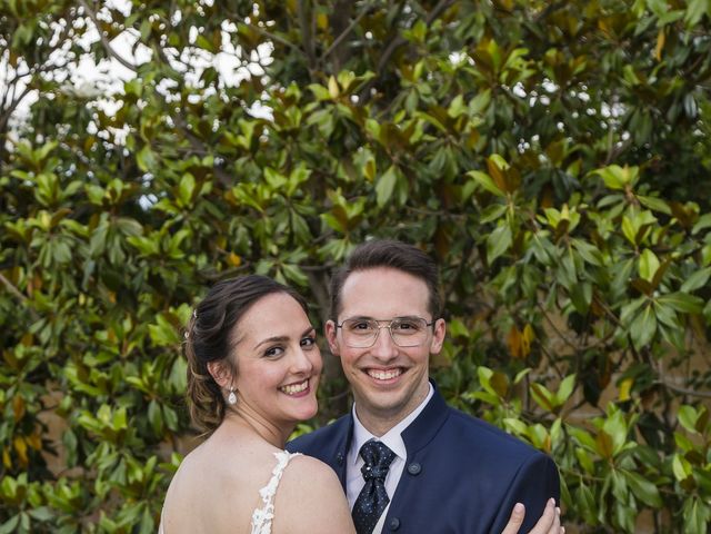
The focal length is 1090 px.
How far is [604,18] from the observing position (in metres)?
4.98

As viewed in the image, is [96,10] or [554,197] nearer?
[554,197]

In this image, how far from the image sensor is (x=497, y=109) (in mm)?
4684

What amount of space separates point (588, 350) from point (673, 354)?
130 cm

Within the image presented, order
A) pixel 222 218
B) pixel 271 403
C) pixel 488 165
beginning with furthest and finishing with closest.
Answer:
pixel 222 218 > pixel 488 165 > pixel 271 403

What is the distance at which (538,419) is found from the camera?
15.4ft

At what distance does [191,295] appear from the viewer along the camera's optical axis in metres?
5.05

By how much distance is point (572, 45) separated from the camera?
5.30 m

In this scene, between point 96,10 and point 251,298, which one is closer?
point 251,298

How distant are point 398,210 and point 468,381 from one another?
840mm

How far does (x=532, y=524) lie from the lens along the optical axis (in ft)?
8.87

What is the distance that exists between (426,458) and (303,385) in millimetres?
389

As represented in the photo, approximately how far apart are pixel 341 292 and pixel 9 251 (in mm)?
3360

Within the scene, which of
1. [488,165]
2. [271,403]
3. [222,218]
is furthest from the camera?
[222,218]

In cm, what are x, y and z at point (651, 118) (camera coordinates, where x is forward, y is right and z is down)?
(495, 135, -67)

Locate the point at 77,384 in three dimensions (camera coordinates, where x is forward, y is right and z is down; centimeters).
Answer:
(507, -130, 55)

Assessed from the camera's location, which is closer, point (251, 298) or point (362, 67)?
point (251, 298)

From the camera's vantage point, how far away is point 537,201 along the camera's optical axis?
497 centimetres

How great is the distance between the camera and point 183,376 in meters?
4.61

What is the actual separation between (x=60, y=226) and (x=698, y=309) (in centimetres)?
295

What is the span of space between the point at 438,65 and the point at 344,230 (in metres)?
1.04

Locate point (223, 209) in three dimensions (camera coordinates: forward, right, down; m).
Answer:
(5.29, -0.64, -0.28)

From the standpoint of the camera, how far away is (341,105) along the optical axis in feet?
15.6
